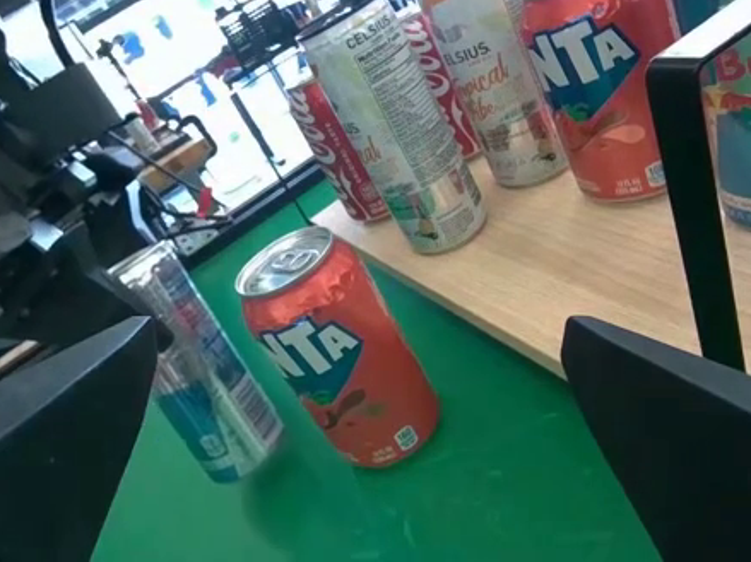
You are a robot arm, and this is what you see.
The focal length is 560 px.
[request] How far in front of the tool tip does the red Coca-Cola can seen at x=310, y=106 sit along the tool axis, ignoring sideways offset? No need to be exact.
[reply] 0.31m
[request] Along the approach axis only, how far from the fingertips to the white can seen at x=363, y=58? No need to be exact.
[reply] 0.22m
[request] Sighting down the gripper, is the red Coca-Cola can seen at x=310, y=106 within 0.01m of that line?
[reply] no
